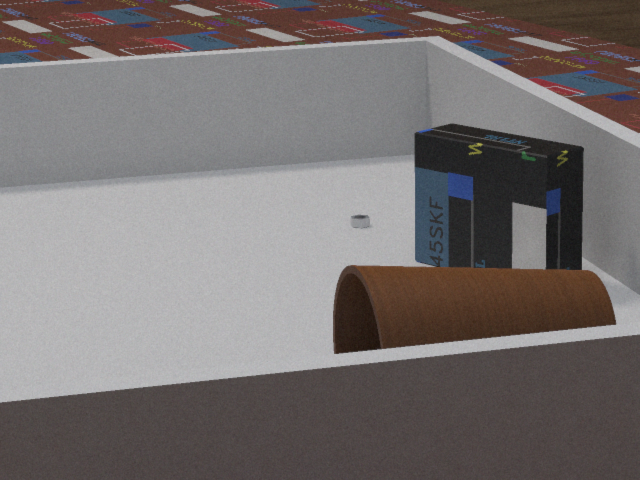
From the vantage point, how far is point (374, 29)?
177.7 centimetres

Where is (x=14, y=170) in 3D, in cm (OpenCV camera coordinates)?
(-18.3, -4.2, 122.7)

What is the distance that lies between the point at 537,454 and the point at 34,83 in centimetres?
59.5

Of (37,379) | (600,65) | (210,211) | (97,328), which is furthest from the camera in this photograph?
(600,65)

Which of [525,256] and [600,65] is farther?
[600,65]

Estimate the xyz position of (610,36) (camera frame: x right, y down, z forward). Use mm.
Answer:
(635, -445, 4484)

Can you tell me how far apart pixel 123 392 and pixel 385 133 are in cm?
64.9

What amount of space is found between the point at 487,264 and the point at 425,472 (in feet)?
1.110

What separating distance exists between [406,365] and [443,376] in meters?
0.014

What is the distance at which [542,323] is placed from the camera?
78.3 cm

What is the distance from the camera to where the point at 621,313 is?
3.159ft

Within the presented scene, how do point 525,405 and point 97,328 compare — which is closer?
point 525,405

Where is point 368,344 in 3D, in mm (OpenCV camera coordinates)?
(20, 42, 827)

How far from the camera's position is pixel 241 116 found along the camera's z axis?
1256 millimetres

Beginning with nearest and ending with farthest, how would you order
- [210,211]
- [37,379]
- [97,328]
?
[37,379], [97,328], [210,211]

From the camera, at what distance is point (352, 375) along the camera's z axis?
26.56 inches

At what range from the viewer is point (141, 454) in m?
0.661

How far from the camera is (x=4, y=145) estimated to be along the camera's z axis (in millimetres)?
1222

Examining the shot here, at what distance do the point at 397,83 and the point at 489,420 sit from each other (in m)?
0.607

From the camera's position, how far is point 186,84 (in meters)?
1.242

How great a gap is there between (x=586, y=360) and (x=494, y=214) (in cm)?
31.7

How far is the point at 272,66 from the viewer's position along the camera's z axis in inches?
49.36

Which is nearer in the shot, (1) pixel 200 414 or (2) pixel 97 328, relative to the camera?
(1) pixel 200 414
